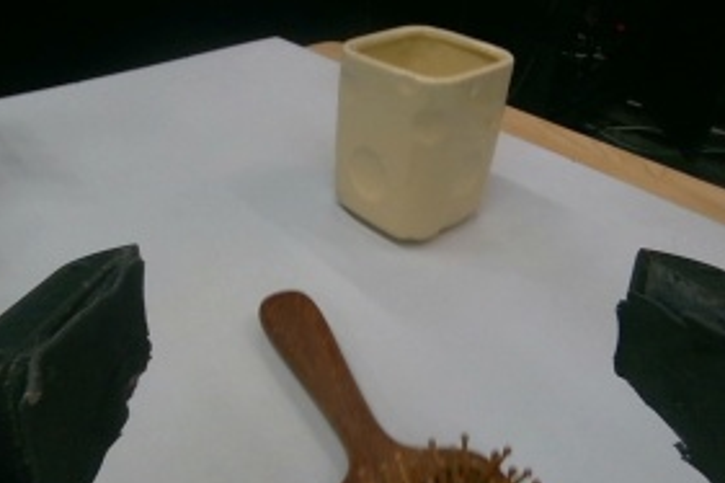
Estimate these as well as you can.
1. In the robot's view, is the cup narrower than 0.058 meters?
No.
2. In comparison with the cup, is the handle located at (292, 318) positioned left or right in the photo?
Left.
3. To be placed on the cup, does the handle have to go down or up in the frame?
Up.
